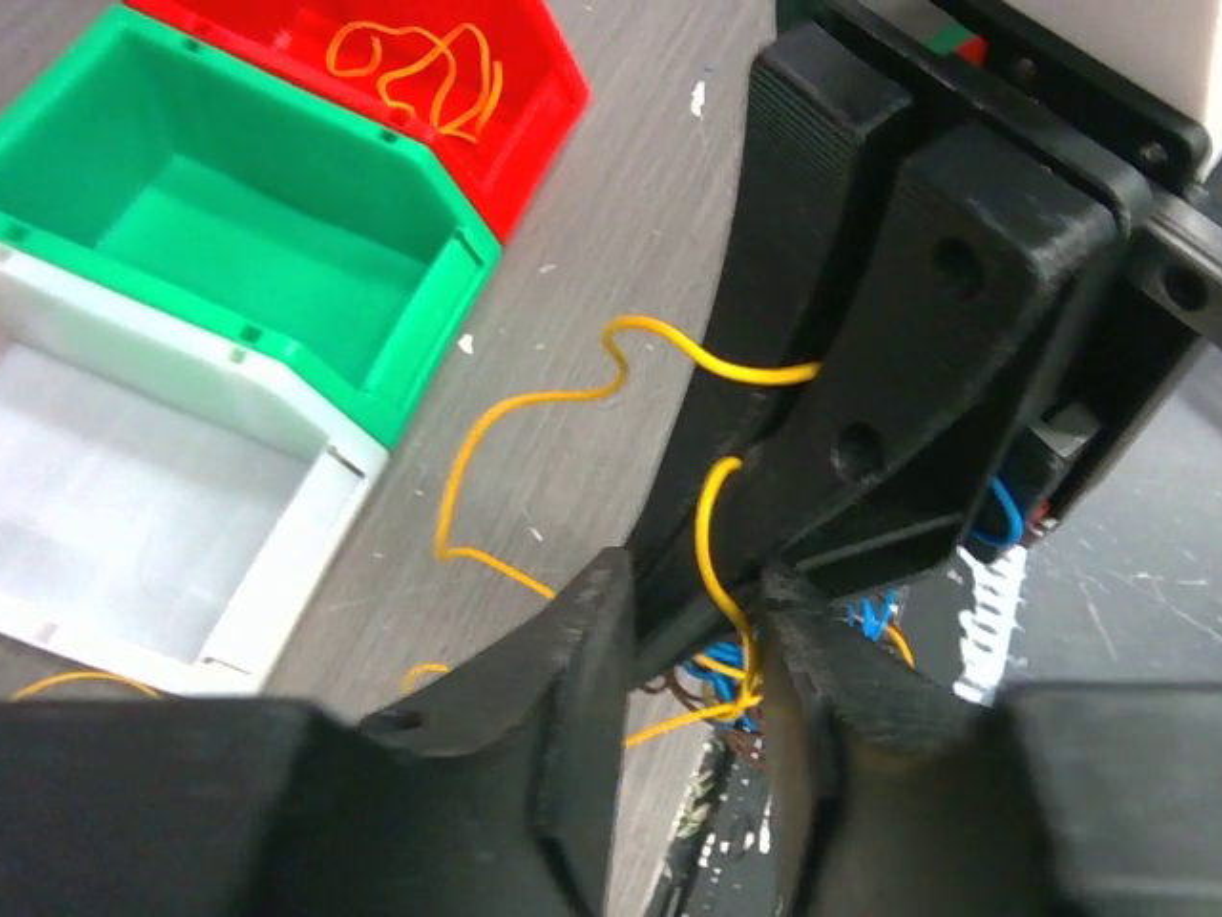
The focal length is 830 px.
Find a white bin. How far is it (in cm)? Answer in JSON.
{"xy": [134, 476], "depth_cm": 35.4}
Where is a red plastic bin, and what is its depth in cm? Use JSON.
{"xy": [539, 104], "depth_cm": 43.5}
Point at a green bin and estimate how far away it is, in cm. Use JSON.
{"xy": [212, 191], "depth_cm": 40.9}
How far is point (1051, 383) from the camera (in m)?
0.12
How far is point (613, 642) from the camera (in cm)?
11.6
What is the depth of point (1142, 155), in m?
0.10
